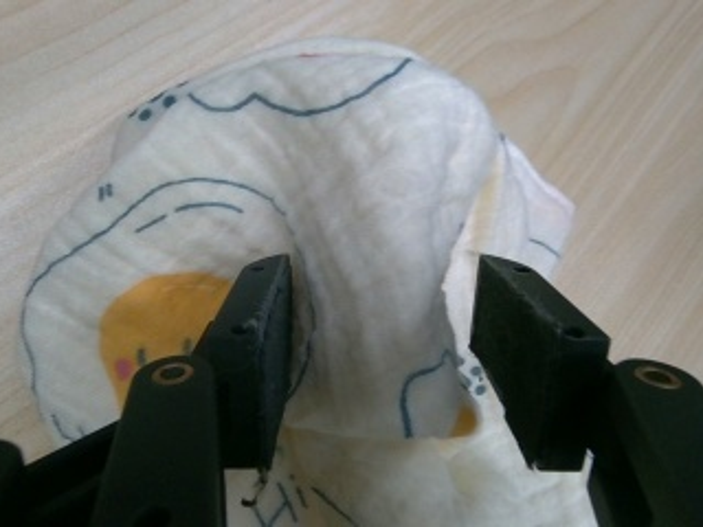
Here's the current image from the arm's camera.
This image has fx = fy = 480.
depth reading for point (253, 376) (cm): 6.7
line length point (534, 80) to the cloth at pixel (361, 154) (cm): 12.3
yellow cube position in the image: not in the image
